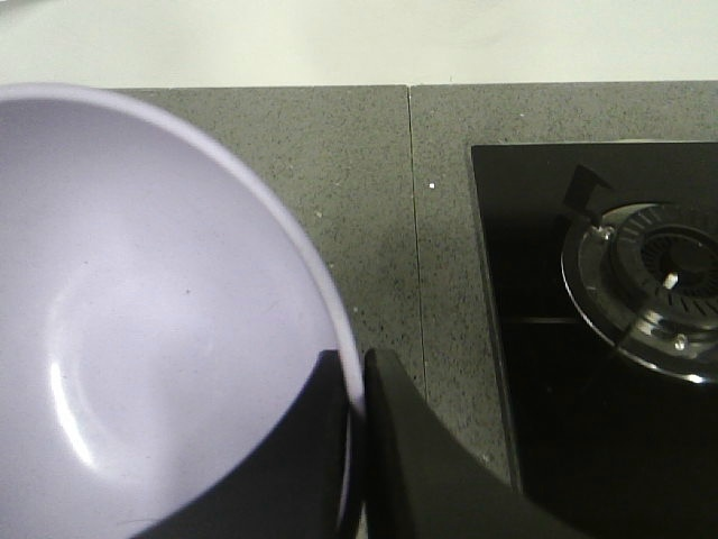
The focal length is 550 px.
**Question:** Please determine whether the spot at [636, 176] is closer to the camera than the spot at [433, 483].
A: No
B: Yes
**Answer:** A: No

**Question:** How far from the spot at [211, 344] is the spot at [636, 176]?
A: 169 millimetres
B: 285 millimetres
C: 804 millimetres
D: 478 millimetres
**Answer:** D: 478 millimetres

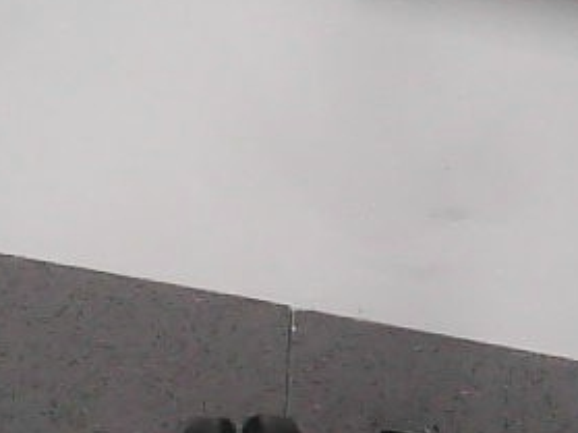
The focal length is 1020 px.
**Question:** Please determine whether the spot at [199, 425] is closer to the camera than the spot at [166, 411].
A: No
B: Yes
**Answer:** B: Yes

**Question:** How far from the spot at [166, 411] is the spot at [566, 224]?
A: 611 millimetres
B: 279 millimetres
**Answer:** B: 279 millimetres

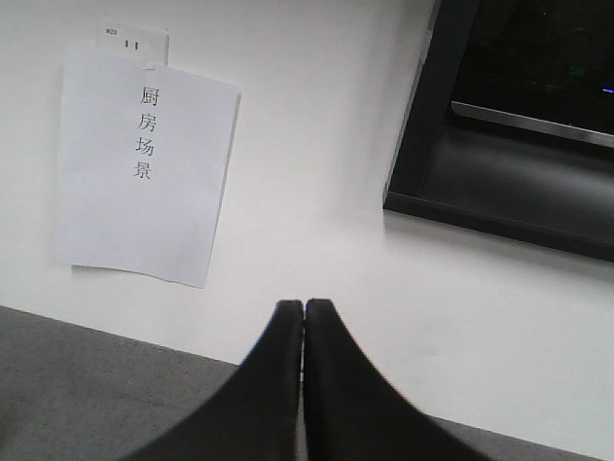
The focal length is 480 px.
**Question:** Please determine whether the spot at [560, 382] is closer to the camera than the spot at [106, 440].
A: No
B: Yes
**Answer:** A: No

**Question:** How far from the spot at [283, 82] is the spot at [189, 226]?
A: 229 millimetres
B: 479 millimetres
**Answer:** A: 229 millimetres

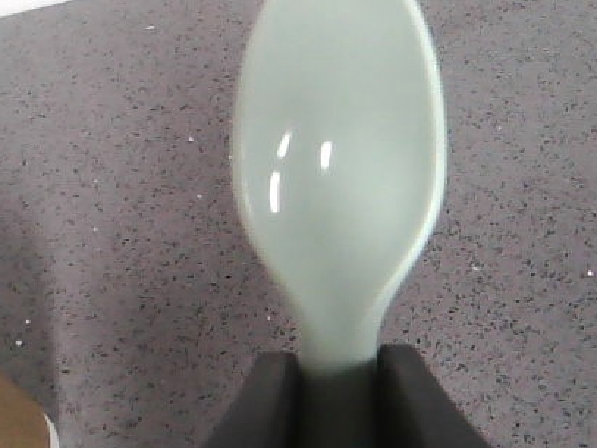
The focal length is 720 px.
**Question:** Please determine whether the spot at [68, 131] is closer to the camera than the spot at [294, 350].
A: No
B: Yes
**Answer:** A: No

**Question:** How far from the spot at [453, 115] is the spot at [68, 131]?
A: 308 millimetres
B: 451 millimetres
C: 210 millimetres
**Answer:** C: 210 millimetres

